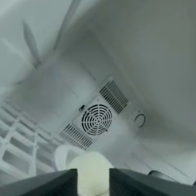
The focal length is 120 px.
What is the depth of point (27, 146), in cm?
13.0
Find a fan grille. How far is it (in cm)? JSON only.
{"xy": [98, 121], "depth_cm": 28.9}
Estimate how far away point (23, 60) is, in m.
0.089
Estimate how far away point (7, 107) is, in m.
0.166
